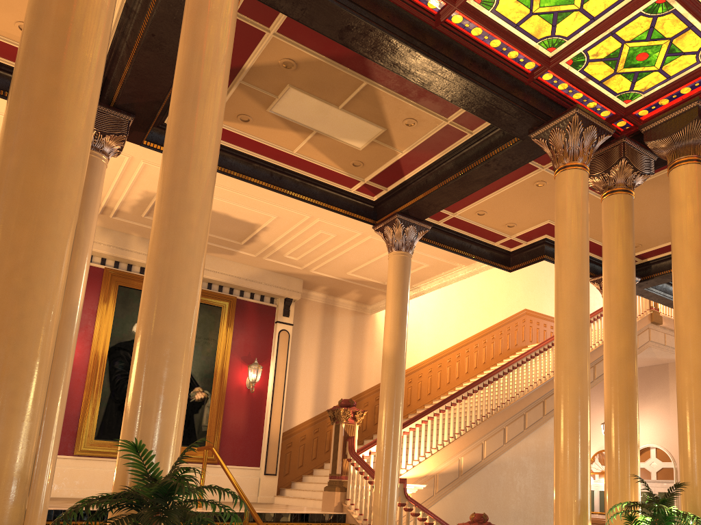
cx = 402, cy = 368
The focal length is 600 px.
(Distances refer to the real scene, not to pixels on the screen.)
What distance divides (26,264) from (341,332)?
460 inches

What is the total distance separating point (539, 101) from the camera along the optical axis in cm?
640

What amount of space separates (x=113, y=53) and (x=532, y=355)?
29.2 ft

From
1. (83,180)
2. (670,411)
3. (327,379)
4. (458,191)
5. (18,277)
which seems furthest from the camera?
(670,411)

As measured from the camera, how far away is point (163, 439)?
349 cm

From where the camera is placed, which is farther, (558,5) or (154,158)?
(154,158)

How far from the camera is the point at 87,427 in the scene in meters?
10.5

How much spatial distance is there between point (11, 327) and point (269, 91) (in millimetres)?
5139

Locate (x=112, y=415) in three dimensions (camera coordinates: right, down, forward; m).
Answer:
(-5.14, 0.85, 10.77)

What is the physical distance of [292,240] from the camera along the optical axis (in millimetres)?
10963

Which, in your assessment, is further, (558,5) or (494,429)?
(494,429)

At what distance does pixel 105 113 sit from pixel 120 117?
0.15 m

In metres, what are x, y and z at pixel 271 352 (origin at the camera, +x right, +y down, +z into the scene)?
(-2.71, -0.34, 12.77)

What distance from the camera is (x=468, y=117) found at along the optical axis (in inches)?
273

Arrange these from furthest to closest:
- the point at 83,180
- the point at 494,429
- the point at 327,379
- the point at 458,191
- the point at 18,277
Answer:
1. the point at 327,379
2. the point at 494,429
3. the point at 458,191
4. the point at 83,180
5. the point at 18,277

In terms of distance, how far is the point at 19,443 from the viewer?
94.4 inches

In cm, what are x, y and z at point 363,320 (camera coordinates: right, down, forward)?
(-84, -118, 1456)

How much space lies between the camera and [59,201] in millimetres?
2592

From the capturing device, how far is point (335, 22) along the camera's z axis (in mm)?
5205

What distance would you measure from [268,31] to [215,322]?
7.21 m

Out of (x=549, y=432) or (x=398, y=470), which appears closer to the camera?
(x=398, y=470)

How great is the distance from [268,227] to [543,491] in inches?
291

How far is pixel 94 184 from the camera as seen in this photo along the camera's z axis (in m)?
6.48
